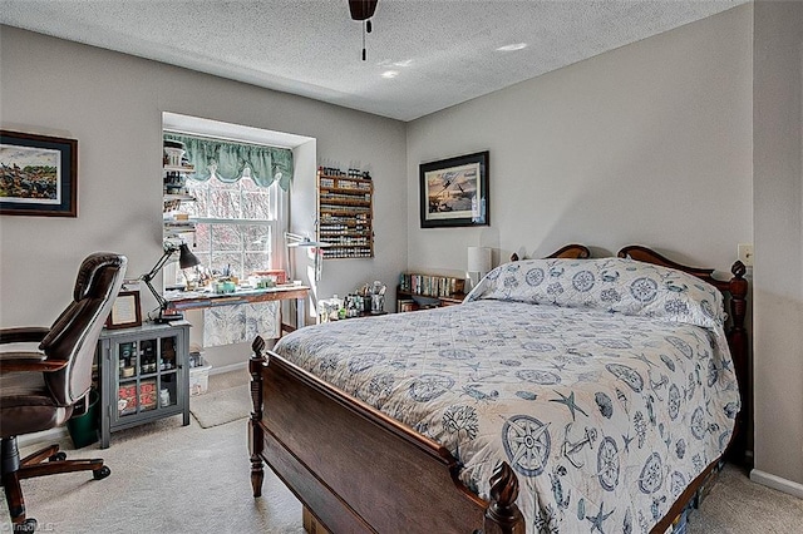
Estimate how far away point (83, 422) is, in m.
2.684
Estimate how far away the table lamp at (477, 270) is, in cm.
379.4
